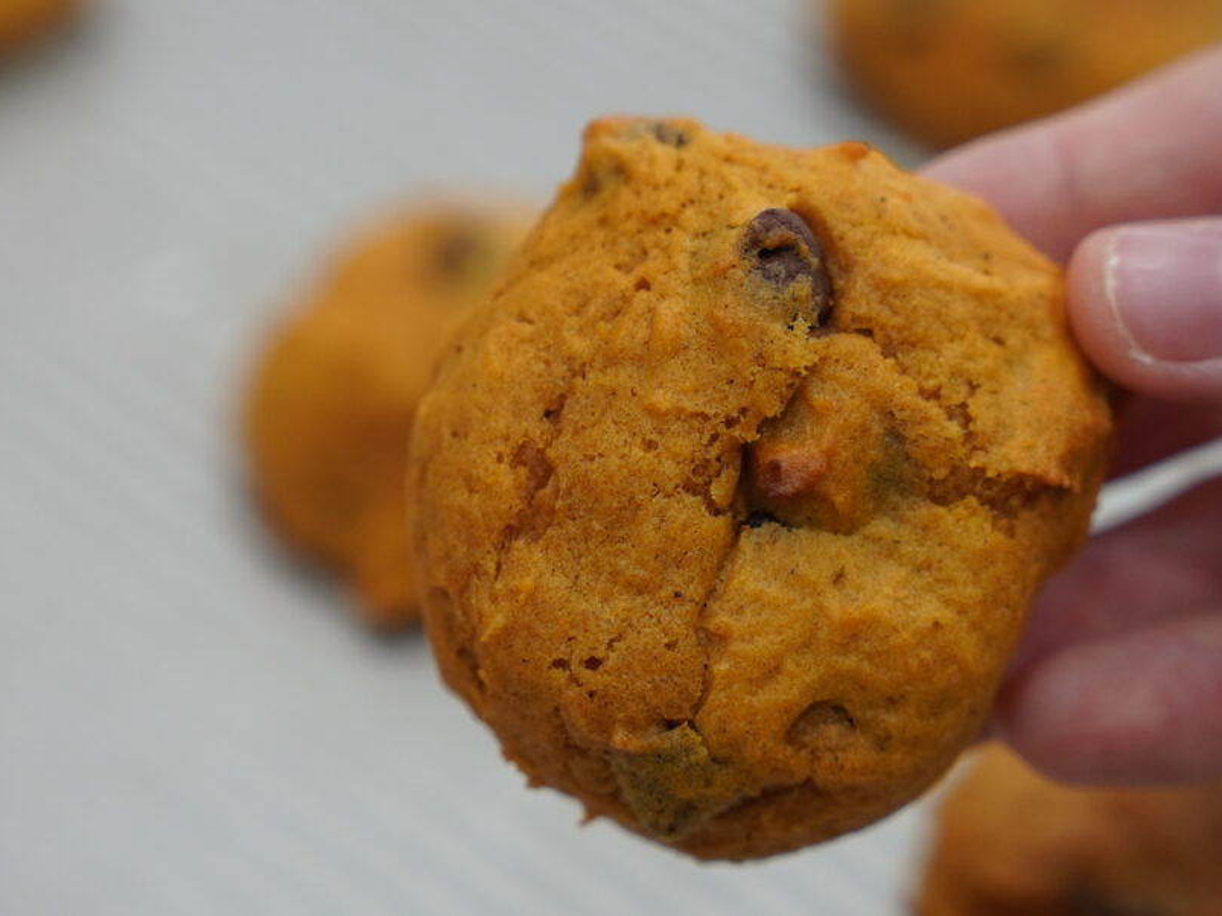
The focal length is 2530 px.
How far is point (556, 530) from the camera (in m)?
0.207
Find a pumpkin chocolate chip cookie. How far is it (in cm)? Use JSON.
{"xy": [747, 486], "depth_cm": 20.9}
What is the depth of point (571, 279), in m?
0.214
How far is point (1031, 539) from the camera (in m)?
0.212
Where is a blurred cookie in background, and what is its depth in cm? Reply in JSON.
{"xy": [369, 388], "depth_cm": 33.1}
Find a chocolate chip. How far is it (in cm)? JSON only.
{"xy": [789, 256], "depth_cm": 20.6}
